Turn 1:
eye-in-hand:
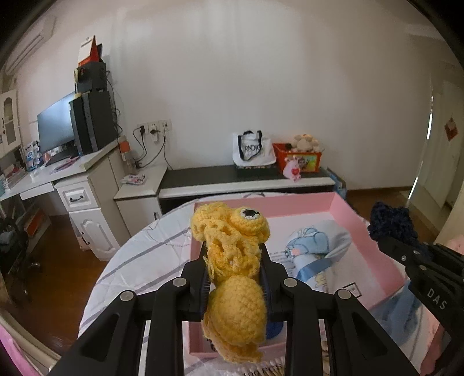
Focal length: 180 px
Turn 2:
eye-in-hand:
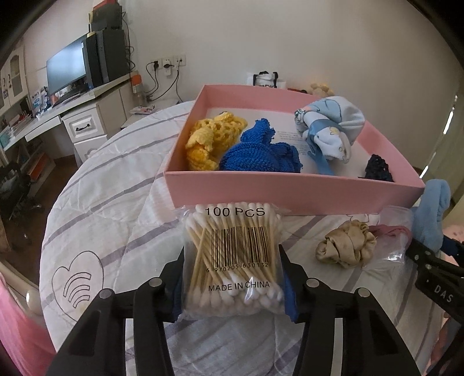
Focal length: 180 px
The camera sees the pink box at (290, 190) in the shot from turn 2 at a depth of 14.8 centimetres.
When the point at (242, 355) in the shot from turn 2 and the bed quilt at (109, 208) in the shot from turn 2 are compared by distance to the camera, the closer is the point at (242, 355) in the shot from turn 2.
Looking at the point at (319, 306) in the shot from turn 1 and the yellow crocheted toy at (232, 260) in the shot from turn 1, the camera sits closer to the point at (319, 306) in the shot from turn 1.
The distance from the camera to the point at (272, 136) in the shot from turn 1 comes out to 158.8 centimetres.
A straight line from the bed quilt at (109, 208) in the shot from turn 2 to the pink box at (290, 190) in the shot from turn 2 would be 17.5 centimetres long.
